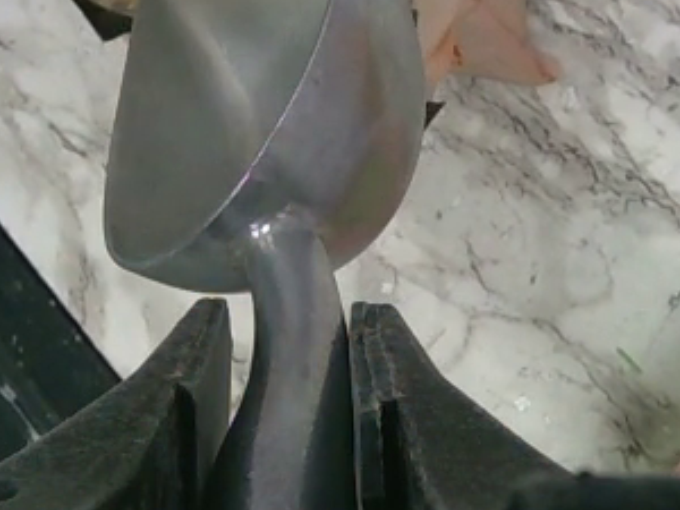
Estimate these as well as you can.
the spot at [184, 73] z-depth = 17.8 centimetres
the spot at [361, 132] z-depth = 15.7 centimetres
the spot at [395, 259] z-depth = 43.1 centimetres
